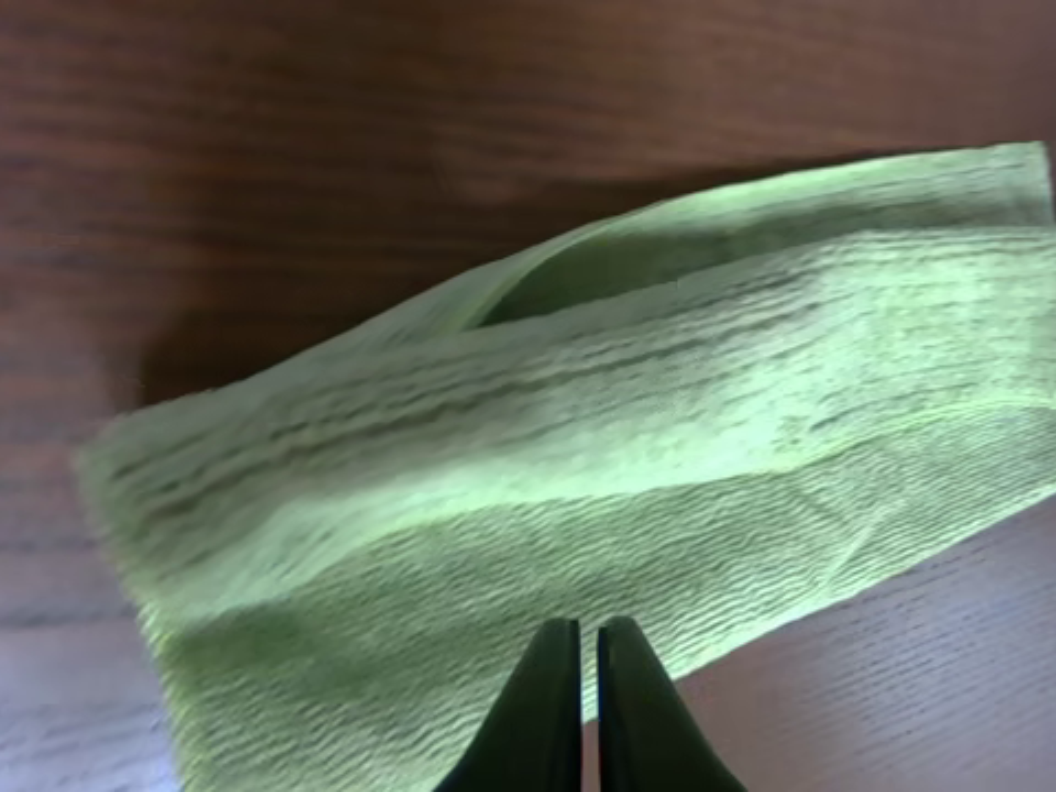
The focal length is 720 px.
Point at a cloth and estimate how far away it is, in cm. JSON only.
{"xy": [676, 425], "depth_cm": 16.2}
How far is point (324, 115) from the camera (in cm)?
14.9
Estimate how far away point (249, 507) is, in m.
0.12
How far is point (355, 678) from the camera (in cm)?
14.2
